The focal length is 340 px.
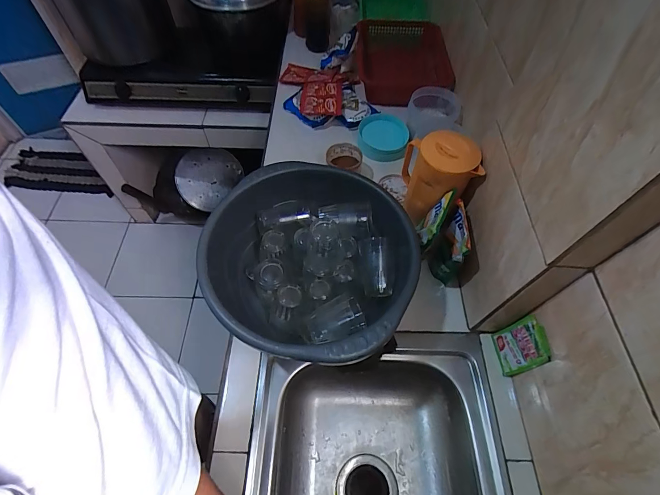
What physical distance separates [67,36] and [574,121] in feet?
5.96

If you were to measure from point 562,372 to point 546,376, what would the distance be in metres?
0.04

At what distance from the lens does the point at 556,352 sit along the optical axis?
1.593 ft

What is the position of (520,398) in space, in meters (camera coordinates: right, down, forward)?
(0.316, 0.251, 0.560)

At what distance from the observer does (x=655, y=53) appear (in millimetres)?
295

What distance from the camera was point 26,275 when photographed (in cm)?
16.1

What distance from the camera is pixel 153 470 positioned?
0.22 m

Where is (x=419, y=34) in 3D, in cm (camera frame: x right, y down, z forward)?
(31.3, -74.5, 118.0)

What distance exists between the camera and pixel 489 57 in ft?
2.49

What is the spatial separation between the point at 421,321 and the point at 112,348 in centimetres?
54.0

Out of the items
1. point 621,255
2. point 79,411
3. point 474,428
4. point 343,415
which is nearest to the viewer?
point 79,411

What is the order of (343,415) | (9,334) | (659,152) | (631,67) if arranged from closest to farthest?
1. (9,334)
2. (659,152)
3. (631,67)
4. (343,415)

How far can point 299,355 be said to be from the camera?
1.506ft

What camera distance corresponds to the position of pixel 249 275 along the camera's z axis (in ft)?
2.13

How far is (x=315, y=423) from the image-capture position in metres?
0.65

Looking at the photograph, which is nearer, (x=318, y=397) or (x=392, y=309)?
(x=392, y=309)

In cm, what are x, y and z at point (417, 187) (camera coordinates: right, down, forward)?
(17.4, -11.9, 66.7)

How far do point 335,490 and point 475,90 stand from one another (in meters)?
0.92

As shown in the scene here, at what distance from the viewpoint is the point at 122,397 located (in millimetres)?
205

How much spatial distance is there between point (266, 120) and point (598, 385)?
1190 mm

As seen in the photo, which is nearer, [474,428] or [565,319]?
[565,319]

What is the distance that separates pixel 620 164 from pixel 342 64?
3.101 feet

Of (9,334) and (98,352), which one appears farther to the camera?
(98,352)
